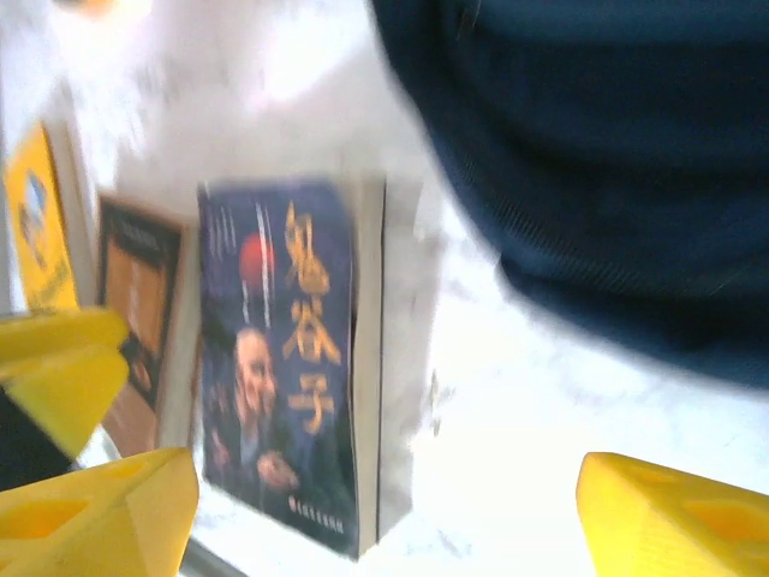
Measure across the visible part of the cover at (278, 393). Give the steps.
Physical size ≈ 20.4 cm
Opposite edges: (276, 184), (280, 521)
Size in the image = √((280 - 276)² + (521 - 184)²) = 337 px
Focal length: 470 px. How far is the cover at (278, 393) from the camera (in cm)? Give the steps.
Distance = focal length · physical size / size in the image = 470 · 20.4 / 337 = 28.5 cm
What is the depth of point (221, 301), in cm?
31.4
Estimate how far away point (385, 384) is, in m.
0.26
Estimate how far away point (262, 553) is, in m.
0.33
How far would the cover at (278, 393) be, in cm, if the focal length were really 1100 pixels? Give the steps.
Distance = focal length · physical size / size in the image = 1100 · 20.4 / 337 = 66.6 cm
